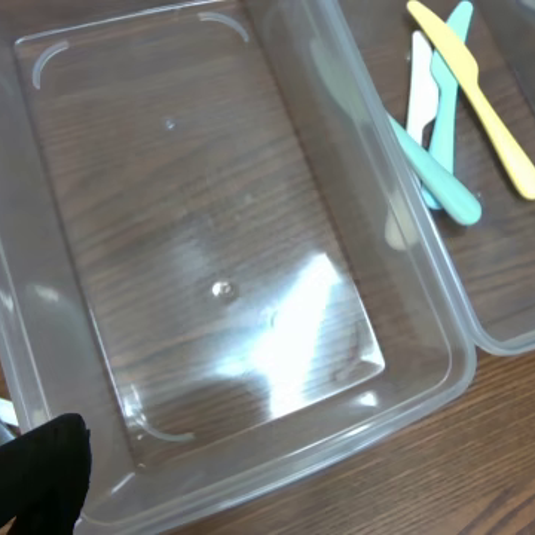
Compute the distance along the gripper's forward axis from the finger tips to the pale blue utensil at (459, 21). 34.5 centimeters
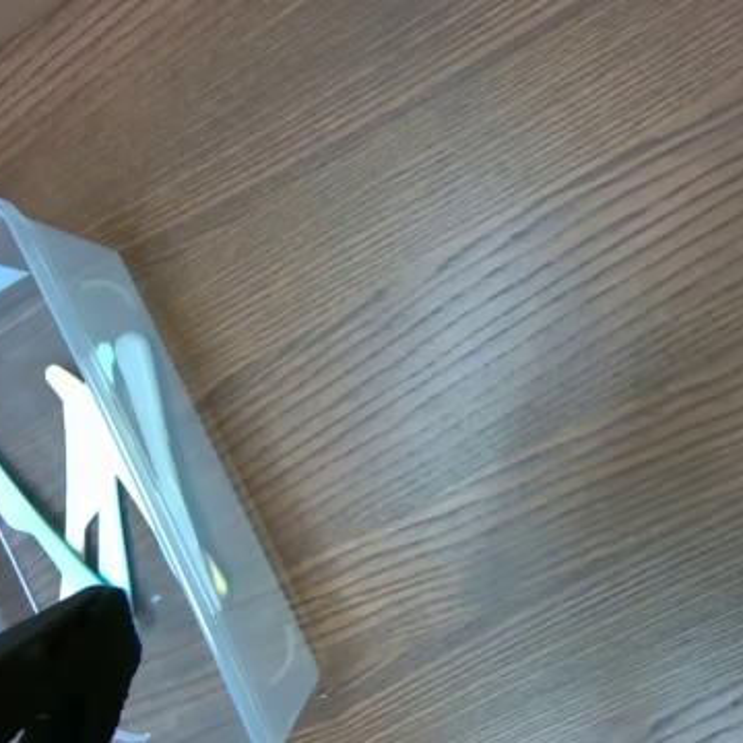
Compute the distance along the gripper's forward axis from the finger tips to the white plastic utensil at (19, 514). 27.1 centimeters
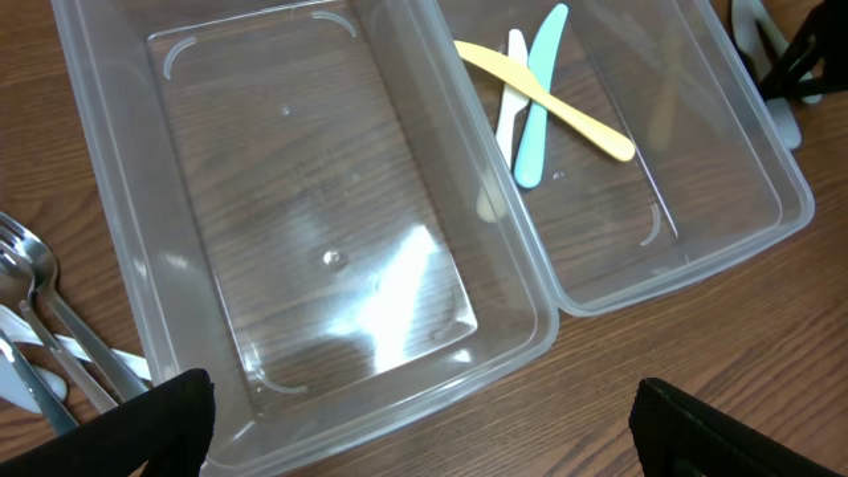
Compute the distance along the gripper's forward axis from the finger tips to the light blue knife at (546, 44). 33.0 centimeters
